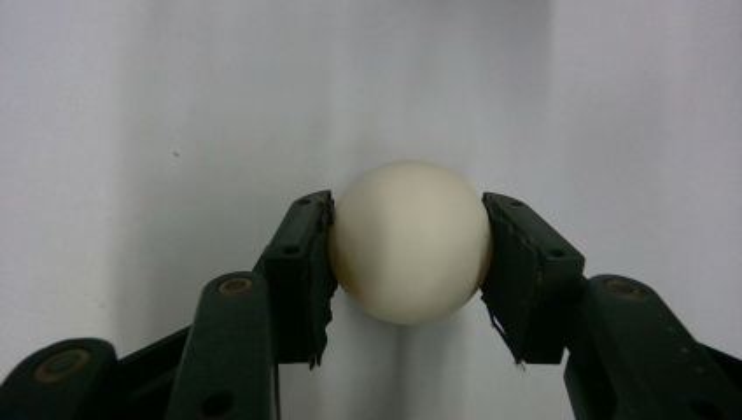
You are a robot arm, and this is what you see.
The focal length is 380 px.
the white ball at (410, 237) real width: 3.4 centimeters
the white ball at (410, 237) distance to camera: 7.2 centimeters
